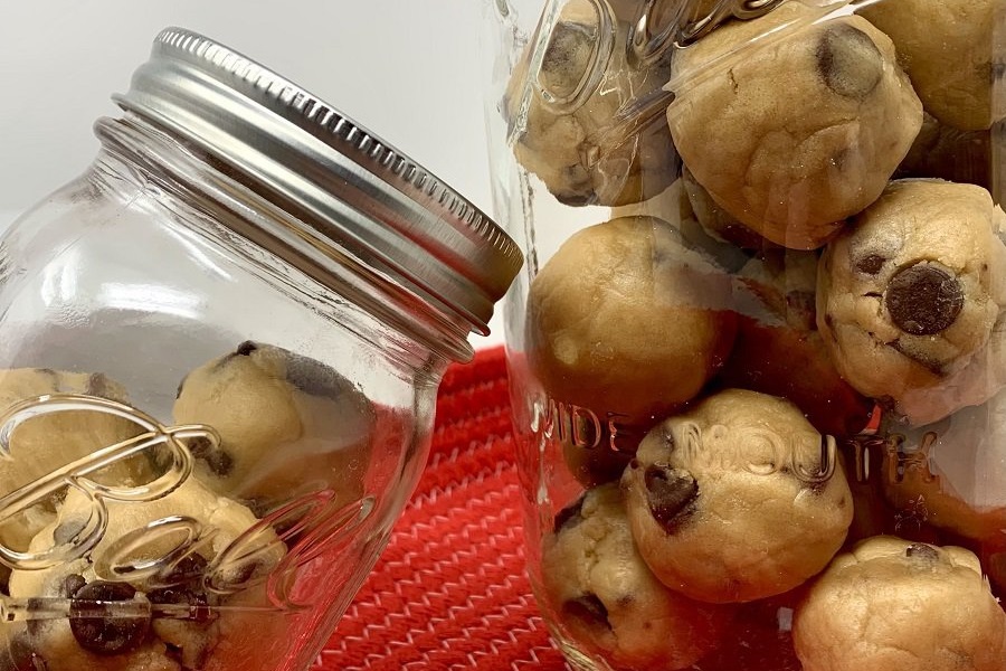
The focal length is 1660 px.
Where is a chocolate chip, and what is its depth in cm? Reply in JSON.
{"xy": [106, 623], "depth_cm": 26.4}
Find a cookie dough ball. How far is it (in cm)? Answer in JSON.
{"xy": [736, 499], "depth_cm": 26.1}
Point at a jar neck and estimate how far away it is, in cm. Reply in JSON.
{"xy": [283, 241], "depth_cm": 26.8}
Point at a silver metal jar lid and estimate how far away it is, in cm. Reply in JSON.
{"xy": [329, 172], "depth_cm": 26.3}
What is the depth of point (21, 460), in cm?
27.5
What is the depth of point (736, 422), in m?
0.264
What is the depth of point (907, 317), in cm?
25.0
